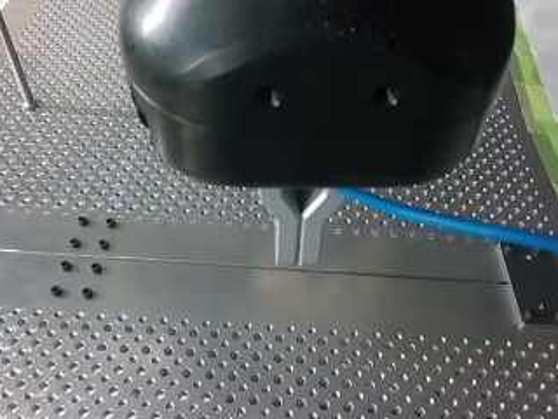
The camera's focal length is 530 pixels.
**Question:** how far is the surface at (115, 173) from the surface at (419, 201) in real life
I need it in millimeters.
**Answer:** 355 millimeters

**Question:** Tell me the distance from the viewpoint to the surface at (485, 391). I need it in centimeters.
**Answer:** 46.4 centimeters

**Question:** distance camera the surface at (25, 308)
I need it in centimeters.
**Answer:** 49.3 centimeters

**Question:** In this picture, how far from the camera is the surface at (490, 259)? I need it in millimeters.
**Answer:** 563 millimeters

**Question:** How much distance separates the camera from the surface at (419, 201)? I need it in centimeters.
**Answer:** 61.3 centimeters

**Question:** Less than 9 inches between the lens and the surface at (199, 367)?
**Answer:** no

